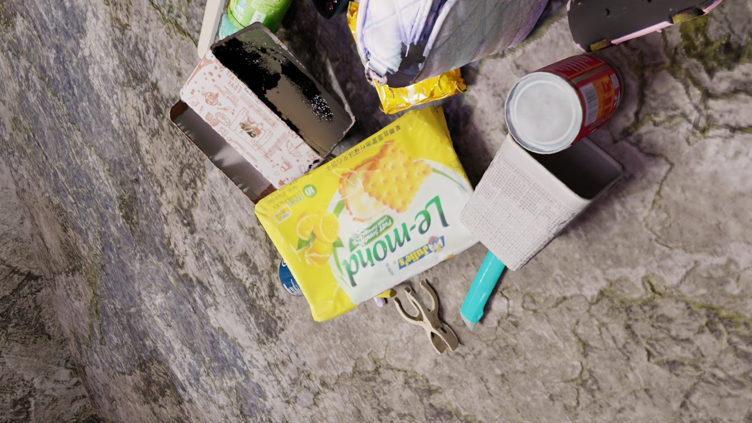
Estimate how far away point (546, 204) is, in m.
0.459
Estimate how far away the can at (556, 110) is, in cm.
44.8
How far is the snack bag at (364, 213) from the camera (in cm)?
60.2
